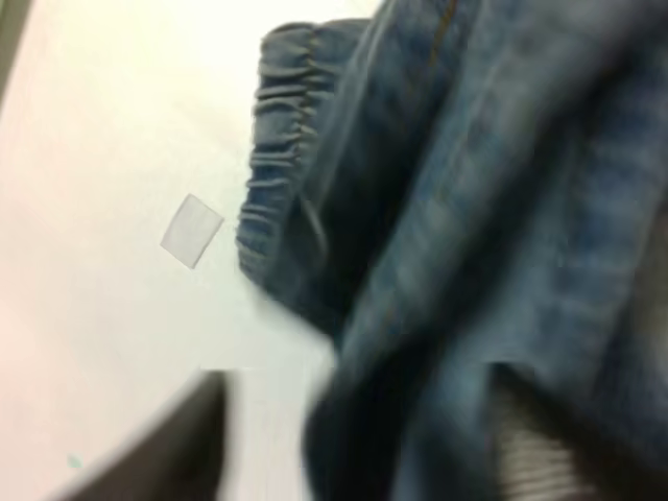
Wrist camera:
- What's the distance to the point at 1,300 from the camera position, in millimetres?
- 314 millimetres, roughly.
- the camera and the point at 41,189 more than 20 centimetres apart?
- Yes.
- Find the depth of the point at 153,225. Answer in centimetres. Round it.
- About 28 centimetres.
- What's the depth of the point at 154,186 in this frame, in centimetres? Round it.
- About 28 centimetres.
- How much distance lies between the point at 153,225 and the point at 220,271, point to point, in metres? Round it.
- I get 0.04 metres.
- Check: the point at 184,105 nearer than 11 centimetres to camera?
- No.
